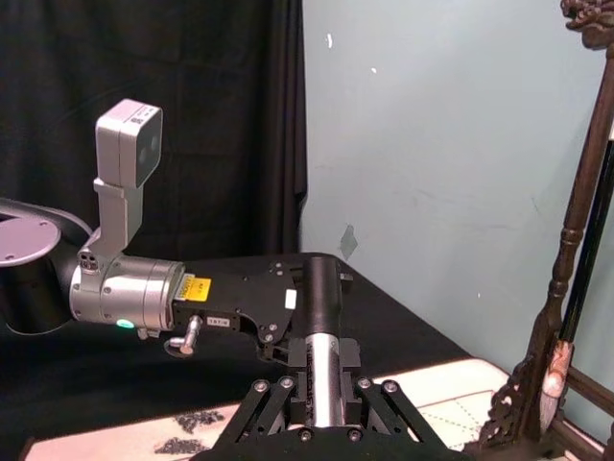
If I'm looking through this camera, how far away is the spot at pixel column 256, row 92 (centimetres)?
The depth is 90.1 cm.
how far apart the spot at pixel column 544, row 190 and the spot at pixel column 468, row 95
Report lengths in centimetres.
Roughly 16.3 cm in a straight line.
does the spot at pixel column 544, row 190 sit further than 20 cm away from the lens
Yep
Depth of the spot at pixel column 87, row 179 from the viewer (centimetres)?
Its depth is about 78.8 cm.
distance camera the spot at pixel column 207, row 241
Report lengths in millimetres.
It's about 945 mm away.
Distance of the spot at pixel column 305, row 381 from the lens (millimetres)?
It's roughly 146 mm from the lens.
